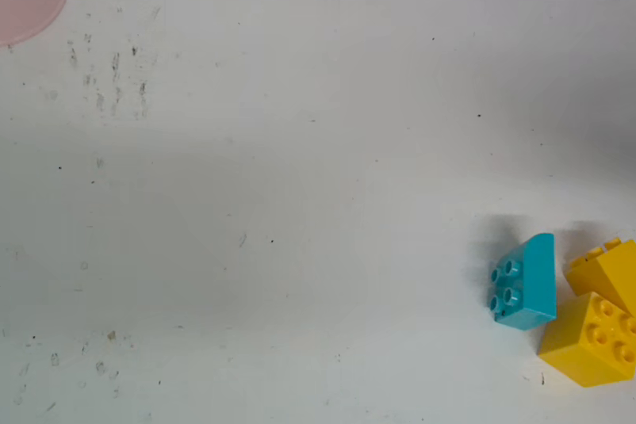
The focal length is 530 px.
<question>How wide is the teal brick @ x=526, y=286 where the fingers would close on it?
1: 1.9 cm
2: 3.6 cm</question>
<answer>2</answer>
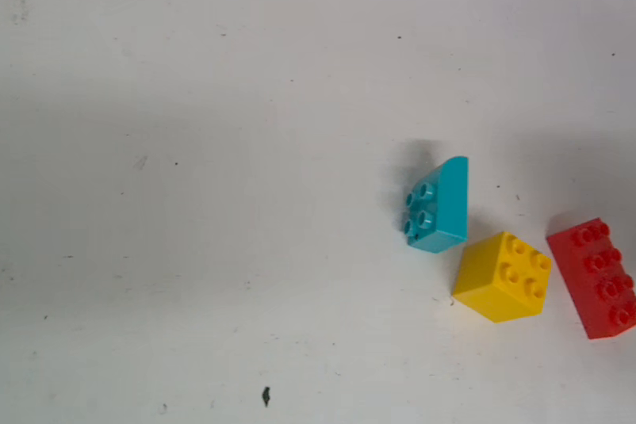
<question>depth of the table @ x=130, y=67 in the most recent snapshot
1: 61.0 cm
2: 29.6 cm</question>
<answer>2</answer>
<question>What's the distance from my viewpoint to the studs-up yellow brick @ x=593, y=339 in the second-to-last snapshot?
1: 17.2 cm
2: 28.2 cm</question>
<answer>2</answer>
